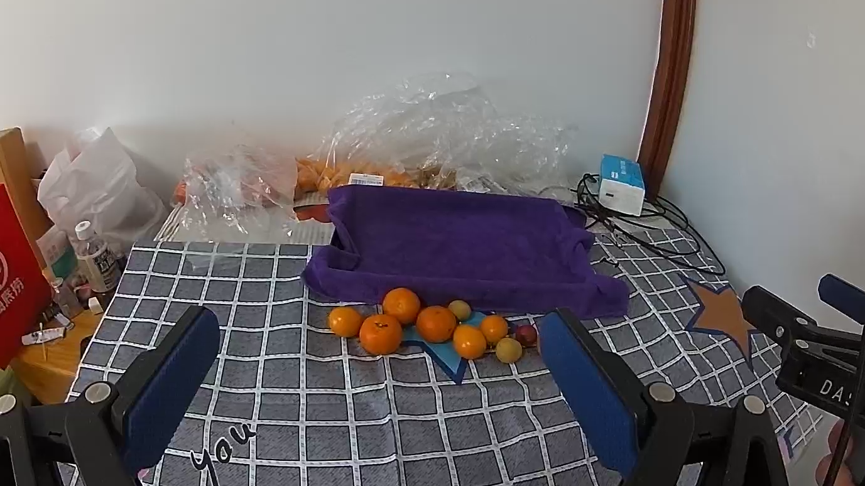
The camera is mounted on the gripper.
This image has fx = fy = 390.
Of the purple towel at pixel (506, 255) and the bigger mandarin at pixel (380, 334), the one farther from the camera is the purple towel.
To grasp the bigger mandarin at pixel (380, 334), the gripper must open about four centimetres.
The 3D distance between the purple towel at pixel (506, 255) and the small bottle at pixel (98, 263) comes to sixty centimetres.
